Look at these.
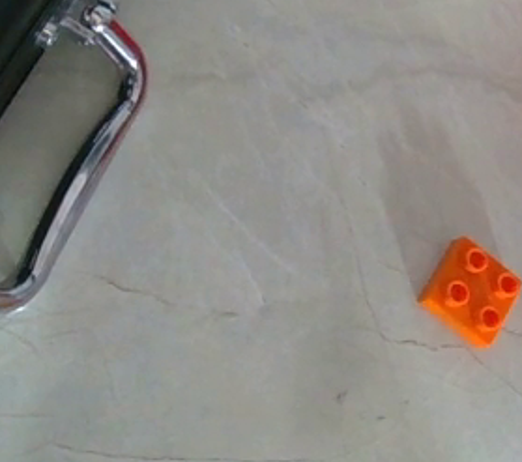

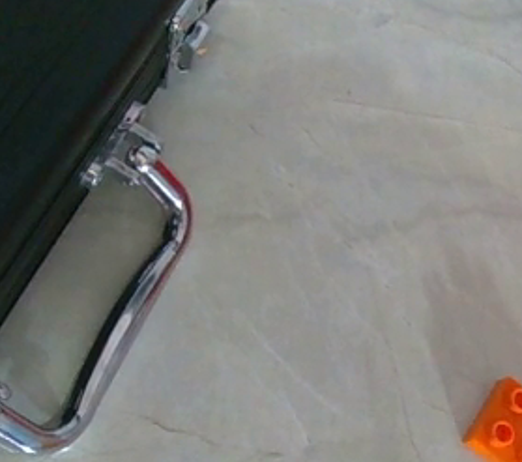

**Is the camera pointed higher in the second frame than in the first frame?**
yes

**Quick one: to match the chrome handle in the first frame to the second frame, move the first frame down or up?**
down

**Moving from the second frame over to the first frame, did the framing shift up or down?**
down

